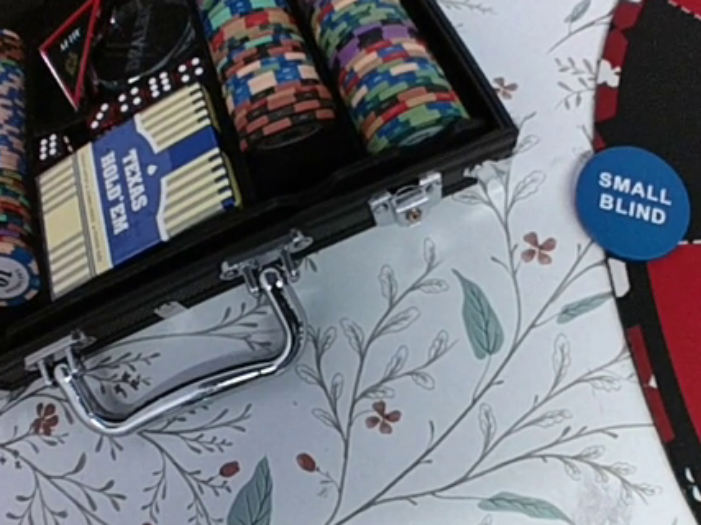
Which is the closer of the two, point <442, 301> or point <521, 517>?
[a] point <521, 517>
[b] point <442, 301>
Answer: a
Identify whichever of point <695, 524> and point <586, 186> lies farther from the camera.
[a] point <695, 524>
[b] point <586, 186>
Answer: b
In this picture, how far from the camera is point <151, 281>?
[a] 198 millimeters
[b] 358 millimeters
Answer: a
How far from the camera would you say point <192, 496> is?
[a] 201 millimeters
[b] 92 millimeters
Answer: a
